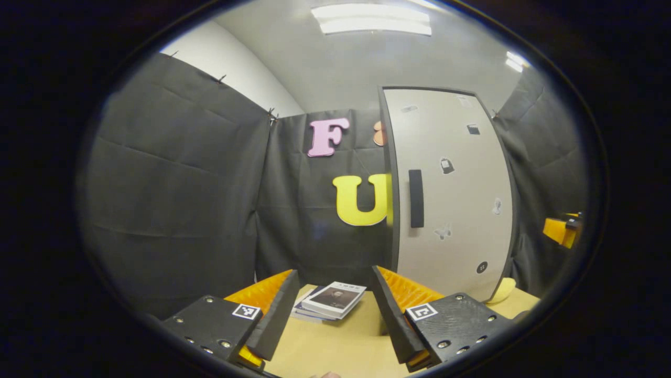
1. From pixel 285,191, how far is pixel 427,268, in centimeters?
97.1
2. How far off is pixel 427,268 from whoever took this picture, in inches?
13.4
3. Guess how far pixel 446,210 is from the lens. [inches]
14.4
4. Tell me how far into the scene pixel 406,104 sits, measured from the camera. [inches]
17.8
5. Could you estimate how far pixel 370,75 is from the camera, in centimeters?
200.7
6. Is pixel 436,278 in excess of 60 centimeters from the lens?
No.
